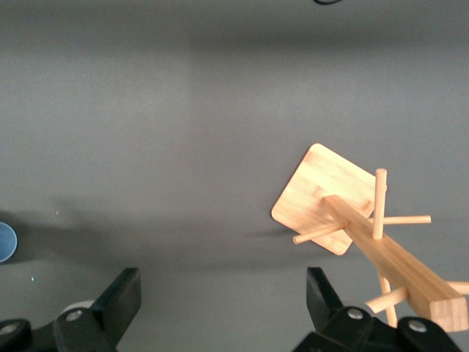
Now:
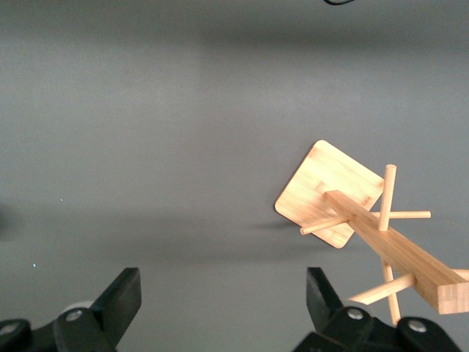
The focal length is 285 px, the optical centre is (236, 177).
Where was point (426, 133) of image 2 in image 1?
[426, 132]
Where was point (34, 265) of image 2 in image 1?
[32, 278]
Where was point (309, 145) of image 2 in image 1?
[304, 149]
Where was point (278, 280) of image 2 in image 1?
[278, 289]
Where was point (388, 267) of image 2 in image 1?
[384, 278]
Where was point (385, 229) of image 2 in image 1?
[379, 237]
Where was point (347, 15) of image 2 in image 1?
[338, 15]
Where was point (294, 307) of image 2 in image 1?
[296, 316]
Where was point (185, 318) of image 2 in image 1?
[185, 329]
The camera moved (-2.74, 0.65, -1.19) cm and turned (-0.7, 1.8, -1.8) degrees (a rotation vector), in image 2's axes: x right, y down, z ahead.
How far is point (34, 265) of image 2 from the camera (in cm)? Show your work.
In image 1: (32, 278)
Lens distortion: small
Without the rotation = (32, 278) rotated by (0.7, -1.8, 1.8) degrees = (16, 270)
Disparity in x = 16 − 34 = -18 px
Pixels from centre = 16 − 236 = -220 px
Depth = (focal length × move right − pixels from centre × move ahead) ÷ disparity = (285 × (-2.74) − (-220) × (-1.19)) ÷ (-18) = (-780.9 − 261.8) ÷ (-18) = -1042.7 ÷ (-18) = 57.9 cm
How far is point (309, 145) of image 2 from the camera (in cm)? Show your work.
In image 1: (304, 149)
Lens distortion: small
Without the rotation = (304, 149) rotated by (0.7, -1.8, 1.8) degrees = (296, 148)
Disparity in x = 296 − 309 = -13 px
Pixels from centre = 296 − 236 = 60 px
Depth = (focal length × move right − pixels from centre × move ahead) ÷ disparity = (285 × (-2.74) − 60 × (-1.19)) ÷ (-13) = (-780.9 − (-71.4)) ÷ (-13) = -709.5 ÷ (-13) = 54.6 cm
